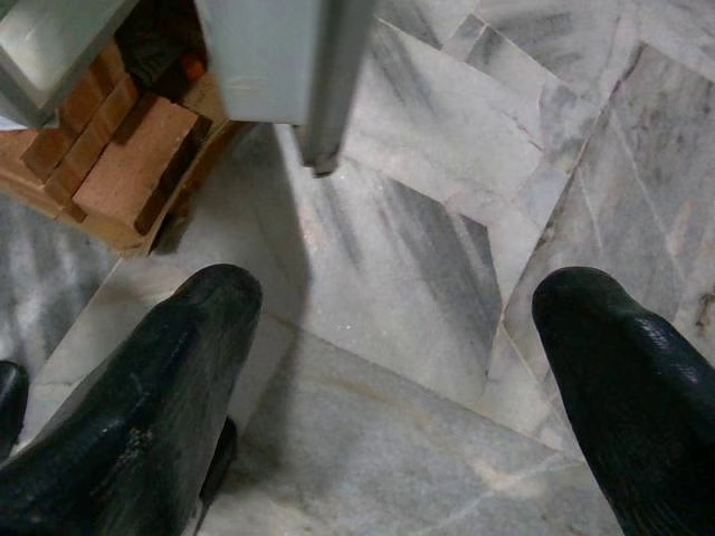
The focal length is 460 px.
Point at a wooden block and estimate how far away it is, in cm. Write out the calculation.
Position in the image: (125, 190)
Opposite edges: (107, 219), (175, 105)
Apparent size = sqrt((175 - 107)^2 + (219 - 105)^2) = 133 px
Actual size ≈ 20.3 cm
Depth = focal length * actual size / apparent size = 460 * 20.3 / 133 = 70.2 cm
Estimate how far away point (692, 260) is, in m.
0.917
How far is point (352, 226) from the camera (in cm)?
79.0
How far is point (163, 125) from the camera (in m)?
0.681
